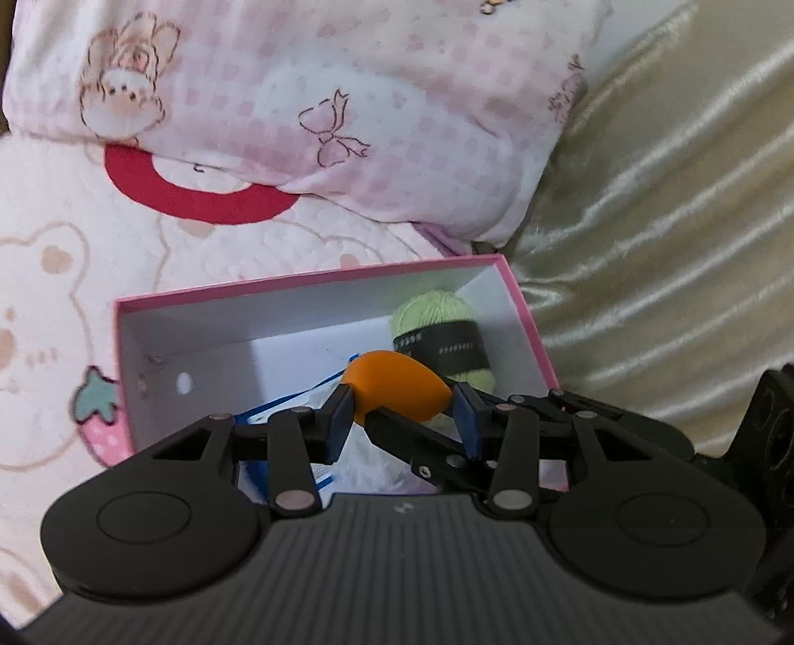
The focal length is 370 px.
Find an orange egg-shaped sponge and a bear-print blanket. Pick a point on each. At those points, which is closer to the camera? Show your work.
Orange egg-shaped sponge: pixel (390, 379), depth ~ 15.2 cm
Bear-print blanket: pixel (98, 225), depth ~ 23.7 cm
Compare the depths: 15.2 < 23.7
Closer: orange egg-shaped sponge
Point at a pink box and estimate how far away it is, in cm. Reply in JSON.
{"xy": [232, 348], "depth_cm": 27.1}
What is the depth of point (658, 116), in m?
0.448
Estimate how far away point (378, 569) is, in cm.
4.4
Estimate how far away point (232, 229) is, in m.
0.304
